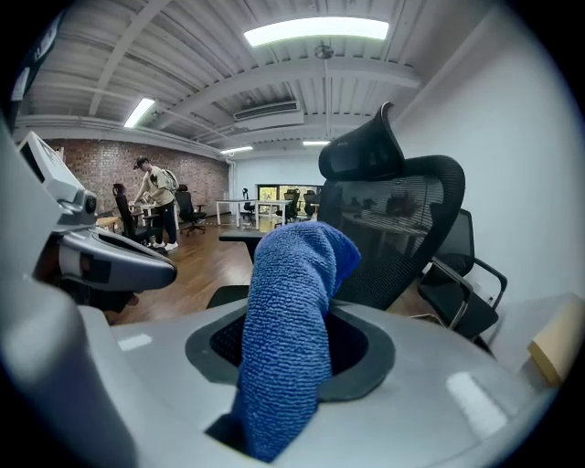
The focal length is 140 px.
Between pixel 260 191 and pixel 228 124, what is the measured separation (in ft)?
9.822

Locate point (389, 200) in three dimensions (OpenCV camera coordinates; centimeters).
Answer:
(21.1, -6.2, 24.8)

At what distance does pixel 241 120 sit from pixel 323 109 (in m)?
1.889

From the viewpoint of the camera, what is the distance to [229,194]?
19.146ft

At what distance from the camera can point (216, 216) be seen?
206.22 inches

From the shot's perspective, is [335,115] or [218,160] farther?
[218,160]

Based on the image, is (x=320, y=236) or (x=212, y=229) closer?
(x=320, y=236)

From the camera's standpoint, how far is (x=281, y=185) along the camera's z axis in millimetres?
5320

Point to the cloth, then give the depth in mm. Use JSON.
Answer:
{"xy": [293, 320], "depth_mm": 57}

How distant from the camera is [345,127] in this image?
278.3 cm

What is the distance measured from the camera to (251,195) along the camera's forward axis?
566.8 cm

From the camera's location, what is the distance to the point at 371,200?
0.996ft

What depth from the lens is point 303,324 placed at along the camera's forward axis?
0.057 meters

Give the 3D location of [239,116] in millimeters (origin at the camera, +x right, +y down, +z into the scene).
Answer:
(-1091, -2496, 2423)

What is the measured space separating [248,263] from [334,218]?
1.616 metres

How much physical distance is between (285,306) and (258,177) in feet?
19.264

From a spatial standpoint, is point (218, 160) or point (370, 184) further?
point (218, 160)

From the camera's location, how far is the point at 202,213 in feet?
10.457
